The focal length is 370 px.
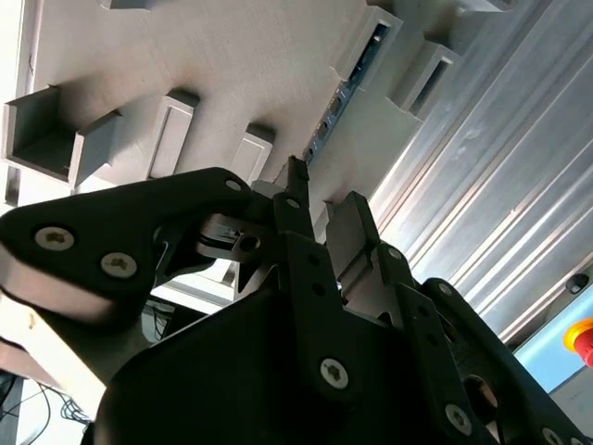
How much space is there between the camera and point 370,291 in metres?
0.12

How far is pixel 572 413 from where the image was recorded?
325 millimetres

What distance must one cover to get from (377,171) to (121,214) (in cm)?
17.9

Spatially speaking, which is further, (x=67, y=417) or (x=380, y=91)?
(x=67, y=417)

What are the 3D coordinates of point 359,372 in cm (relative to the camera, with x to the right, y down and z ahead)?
(1.2, 2.9, 6.9)

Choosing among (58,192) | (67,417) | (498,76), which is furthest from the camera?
(67,417)

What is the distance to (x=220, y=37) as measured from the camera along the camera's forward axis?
0.630 feet

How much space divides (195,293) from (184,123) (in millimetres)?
145

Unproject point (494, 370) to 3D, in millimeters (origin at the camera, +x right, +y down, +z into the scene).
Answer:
(53, 40, 96)

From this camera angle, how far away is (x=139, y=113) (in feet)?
0.70

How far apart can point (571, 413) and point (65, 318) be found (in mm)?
417

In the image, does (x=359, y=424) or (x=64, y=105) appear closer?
(x=359, y=424)

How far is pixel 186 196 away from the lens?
99 millimetres

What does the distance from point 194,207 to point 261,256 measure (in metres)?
0.03

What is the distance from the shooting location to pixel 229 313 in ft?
0.25

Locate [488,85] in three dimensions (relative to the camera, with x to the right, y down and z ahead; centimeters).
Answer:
(11.2, -7.7, 21.0)

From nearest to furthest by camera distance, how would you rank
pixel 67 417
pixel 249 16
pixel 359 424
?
pixel 359 424 < pixel 249 16 < pixel 67 417

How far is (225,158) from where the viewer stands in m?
0.23

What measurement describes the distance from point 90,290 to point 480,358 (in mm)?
97

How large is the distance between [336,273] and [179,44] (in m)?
0.15

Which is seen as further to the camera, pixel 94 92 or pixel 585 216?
pixel 585 216

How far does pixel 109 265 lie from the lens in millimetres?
70

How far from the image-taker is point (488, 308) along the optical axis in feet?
0.99
